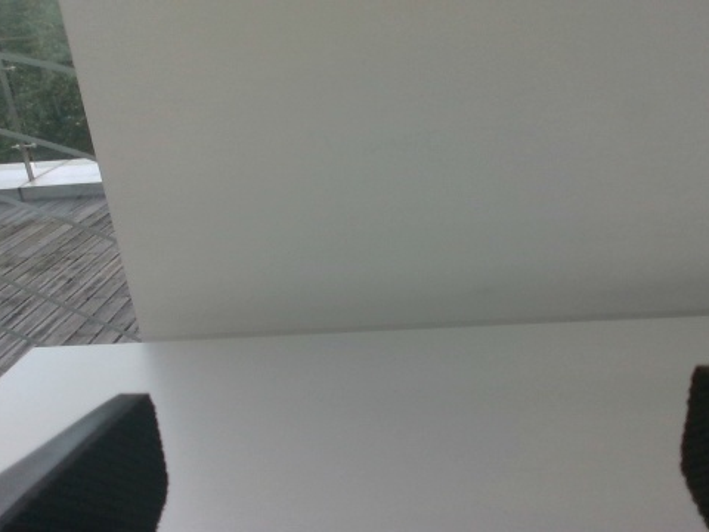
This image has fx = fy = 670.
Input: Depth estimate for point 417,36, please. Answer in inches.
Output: Maybe 21.5 in.
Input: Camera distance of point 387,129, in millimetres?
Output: It's 578 mm away.
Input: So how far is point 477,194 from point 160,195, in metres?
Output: I get 0.287 m.
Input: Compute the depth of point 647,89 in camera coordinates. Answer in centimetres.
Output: Estimated at 54.7 cm.
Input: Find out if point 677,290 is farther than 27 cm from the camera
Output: yes
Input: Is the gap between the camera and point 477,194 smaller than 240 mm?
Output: no
